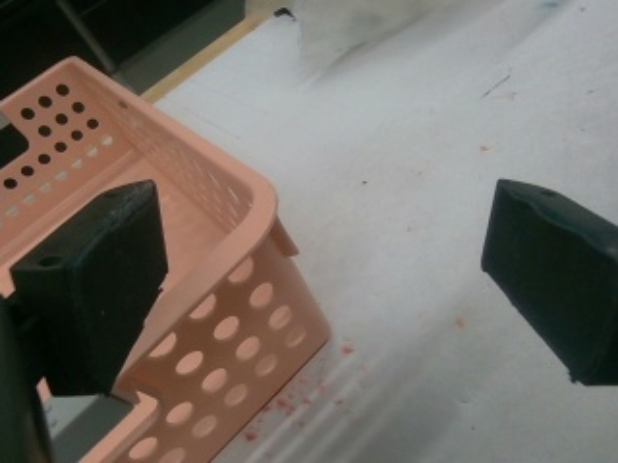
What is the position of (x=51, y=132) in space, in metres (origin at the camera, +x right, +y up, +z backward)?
(-0.201, 0.077, -0.320)

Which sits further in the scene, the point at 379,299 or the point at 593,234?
the point at 379,299

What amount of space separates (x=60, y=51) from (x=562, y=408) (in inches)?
67.24

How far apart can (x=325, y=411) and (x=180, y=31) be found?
1729mm

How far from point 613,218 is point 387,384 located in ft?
0.363

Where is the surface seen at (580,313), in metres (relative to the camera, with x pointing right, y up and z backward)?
(0.049, -0.015, -0.076)

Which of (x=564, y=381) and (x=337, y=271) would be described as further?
(x=337, y=271)

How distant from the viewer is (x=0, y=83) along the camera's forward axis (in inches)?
57.08

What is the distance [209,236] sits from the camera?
0.243m

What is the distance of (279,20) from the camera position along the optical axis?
42.7 centimetres

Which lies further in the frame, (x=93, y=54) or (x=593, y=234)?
(x=93, y=54)

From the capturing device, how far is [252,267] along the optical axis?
123 mm

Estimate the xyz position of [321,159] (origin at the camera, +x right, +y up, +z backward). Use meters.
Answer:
(0.008, 0.044, -0.256)

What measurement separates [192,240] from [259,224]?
0.148 m

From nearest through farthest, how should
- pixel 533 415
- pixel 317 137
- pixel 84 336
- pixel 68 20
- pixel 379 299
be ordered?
pixel 84 336 → pixel 533 415 → pixel 379 299 → pixel 317 137 → pixel 68 20

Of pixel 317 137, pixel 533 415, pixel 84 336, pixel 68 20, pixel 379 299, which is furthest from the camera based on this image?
pixel 68 20

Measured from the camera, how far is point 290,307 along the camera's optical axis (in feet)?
0.477

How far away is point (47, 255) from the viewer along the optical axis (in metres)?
0.070

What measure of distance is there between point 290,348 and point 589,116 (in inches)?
7.09

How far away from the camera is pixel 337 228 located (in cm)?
21.4

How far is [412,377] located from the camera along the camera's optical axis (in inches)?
6.07

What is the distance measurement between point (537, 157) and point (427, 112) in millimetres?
72

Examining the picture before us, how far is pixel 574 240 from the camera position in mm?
77
